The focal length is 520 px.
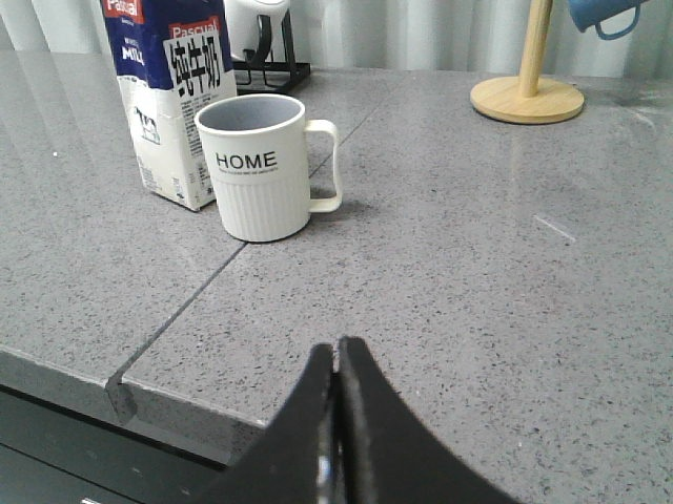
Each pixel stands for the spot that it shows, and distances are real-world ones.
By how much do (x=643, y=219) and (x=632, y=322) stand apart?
0.13m

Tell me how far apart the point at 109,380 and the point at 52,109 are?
0.56m

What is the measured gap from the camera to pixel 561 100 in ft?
1.97

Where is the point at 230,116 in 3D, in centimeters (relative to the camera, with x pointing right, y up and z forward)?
(-8.2, 9.9, 41.3)

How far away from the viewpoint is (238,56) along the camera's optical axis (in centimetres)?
66.8

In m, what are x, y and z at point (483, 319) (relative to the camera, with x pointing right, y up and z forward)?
(0.095, -0.051, 0.329)

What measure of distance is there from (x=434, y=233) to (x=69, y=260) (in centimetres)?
29.1

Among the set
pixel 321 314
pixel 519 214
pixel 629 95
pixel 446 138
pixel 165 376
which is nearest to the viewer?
pixel 165 376

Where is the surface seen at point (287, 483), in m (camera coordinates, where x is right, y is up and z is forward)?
(-0.006, -0.030, 0.065)

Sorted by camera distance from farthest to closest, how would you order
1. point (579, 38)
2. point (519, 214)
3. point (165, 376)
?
1. point (579, 38)
2. point (519, 214)
3. point (165, 376)

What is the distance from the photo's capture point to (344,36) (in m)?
0.80

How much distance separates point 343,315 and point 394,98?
417 mm

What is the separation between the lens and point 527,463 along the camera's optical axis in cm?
24.9

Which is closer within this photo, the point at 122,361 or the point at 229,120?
the point at 122,361

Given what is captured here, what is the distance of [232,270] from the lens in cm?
39.0

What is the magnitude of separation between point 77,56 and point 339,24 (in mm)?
514

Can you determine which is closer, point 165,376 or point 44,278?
point 165,376

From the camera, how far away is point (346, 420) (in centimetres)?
9.1

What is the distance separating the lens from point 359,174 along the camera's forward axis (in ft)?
1.66

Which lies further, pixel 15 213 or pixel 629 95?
pixel 629 95

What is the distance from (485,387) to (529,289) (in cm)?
9.5

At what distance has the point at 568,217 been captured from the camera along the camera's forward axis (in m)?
0.42

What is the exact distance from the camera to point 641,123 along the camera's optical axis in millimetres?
562
